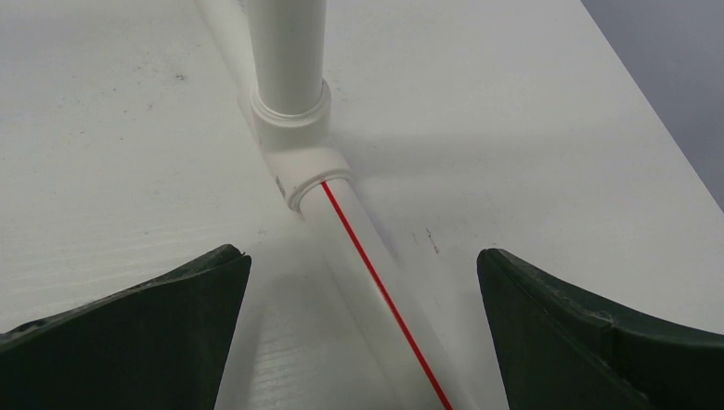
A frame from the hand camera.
[request] How far apart, point to point, are pixel [632, 139] and the floor pipe @ [351, 229]? [cm] Answer in JSON.
[reply] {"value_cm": 20.6}
[request] How far apart, point to point, are pixel [658, 285] and pixel [180, 245]? [cm] Answer in JSON.
[reply] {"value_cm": 24.2}
[request] How far apart, point to point, are pixel [258, 89] and pixel [518, 225]? [cm] Answer in JSON.
[reply] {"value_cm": 14.7}
[request] How far apart, point to point, are pixel [523, 200] and pixel [316, 103]? [cm] Answer in JSON.
[reply] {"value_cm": 12.7}
